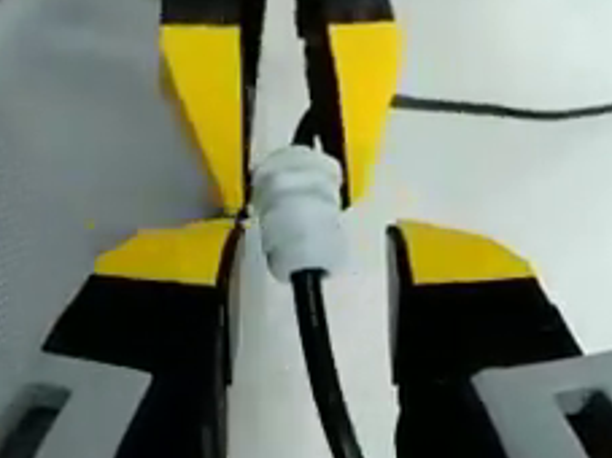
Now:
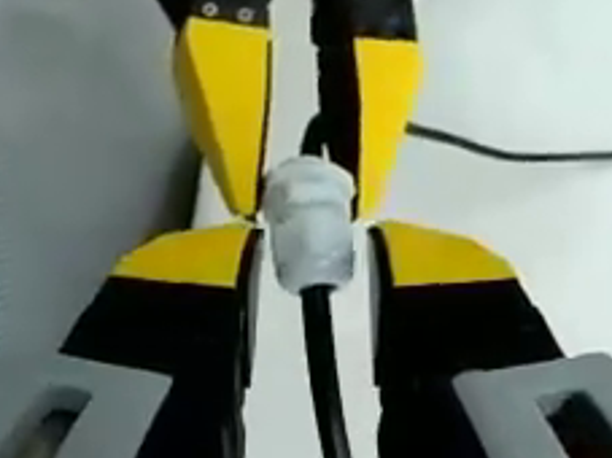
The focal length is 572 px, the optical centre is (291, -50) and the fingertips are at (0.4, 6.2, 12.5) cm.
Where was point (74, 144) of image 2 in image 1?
[107, 156]
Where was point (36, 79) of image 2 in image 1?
[62, 95]
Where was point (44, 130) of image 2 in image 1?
[76, 146]
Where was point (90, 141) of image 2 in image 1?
[123, 152]
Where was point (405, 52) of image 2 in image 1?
[383, 33]
